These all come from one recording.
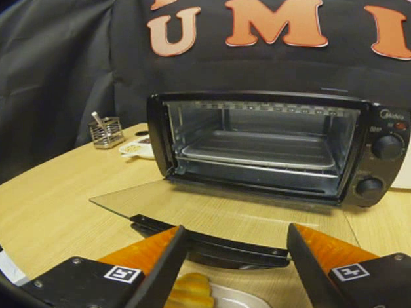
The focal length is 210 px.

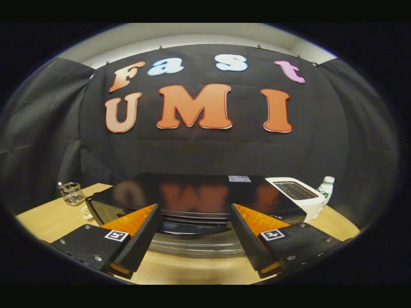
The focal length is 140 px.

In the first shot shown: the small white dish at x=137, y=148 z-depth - 670 mm
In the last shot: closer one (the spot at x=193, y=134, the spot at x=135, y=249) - The spot at x=135, y=249
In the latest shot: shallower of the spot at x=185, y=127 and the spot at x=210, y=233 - The spot at x=210, y=233
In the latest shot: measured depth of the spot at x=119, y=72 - 566 mm
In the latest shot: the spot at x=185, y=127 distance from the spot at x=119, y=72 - 616 mm
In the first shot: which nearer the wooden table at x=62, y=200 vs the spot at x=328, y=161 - The spot at x=328, y=161
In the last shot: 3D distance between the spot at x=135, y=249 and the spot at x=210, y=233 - 114 mm
